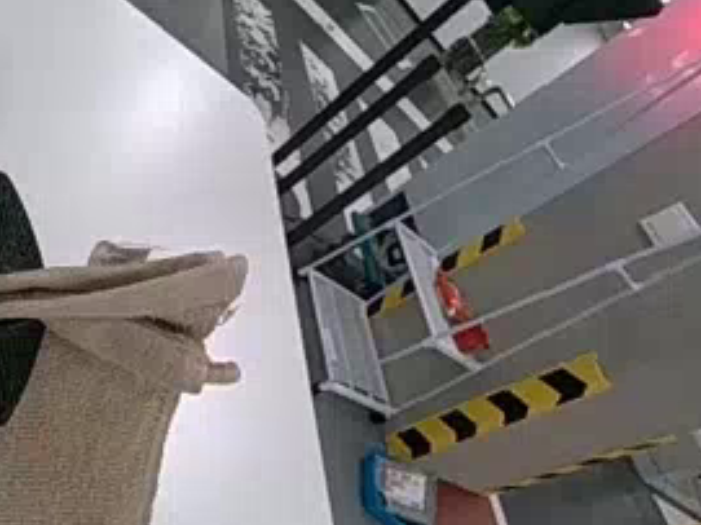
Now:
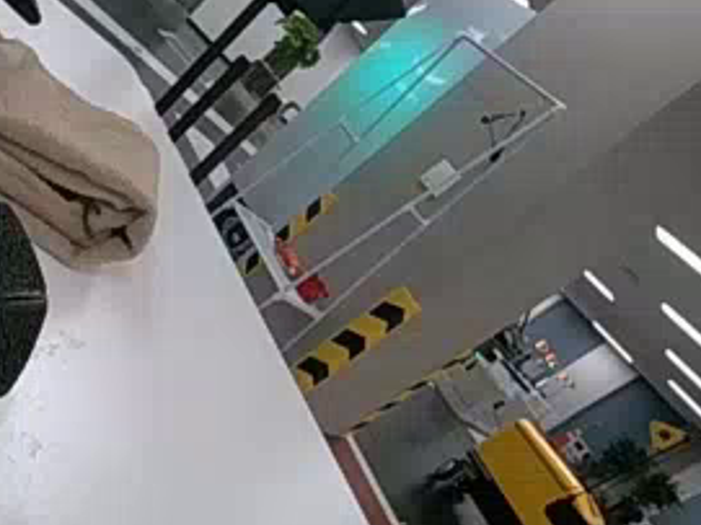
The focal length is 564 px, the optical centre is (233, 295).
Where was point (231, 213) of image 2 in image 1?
[391, 233]
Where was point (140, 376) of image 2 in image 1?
out of view
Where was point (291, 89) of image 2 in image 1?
[502, 72]
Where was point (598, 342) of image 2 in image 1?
out of view
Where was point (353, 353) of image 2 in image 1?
[509, 419]
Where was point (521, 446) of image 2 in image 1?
out of view
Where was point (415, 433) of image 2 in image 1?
[579, 495]
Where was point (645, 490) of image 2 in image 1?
out of view
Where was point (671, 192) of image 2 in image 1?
out of view
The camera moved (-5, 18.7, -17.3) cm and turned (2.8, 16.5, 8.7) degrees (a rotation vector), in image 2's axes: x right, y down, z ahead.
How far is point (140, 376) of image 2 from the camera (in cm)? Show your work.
In image 1: out of view, so can't triangulate
Depth ~ 38.3 cm
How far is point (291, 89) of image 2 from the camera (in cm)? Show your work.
In image 1: (502, 72)
Lens distortion: small
Corrected for the turn = (502, 72) rotated by (-2.8, -16.5, -8.7) degrees = (290, 97)
Shift in y = 97 - 89 = 8 px, too small to triangulate
Depth ~ 1117.2 cm
